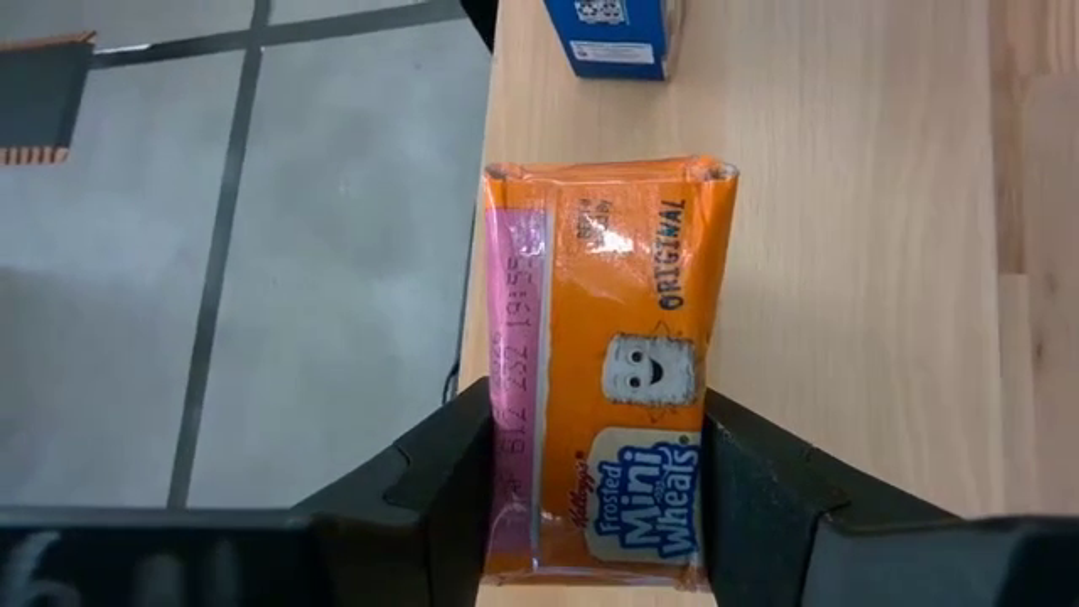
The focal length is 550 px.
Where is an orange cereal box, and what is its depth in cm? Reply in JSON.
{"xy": [609, 233], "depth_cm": 8.2}
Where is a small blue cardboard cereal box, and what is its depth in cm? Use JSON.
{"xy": [616, 32], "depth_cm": 19.8}
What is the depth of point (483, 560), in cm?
8.5
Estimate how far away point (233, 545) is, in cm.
3.5
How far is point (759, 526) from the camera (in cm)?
7.0
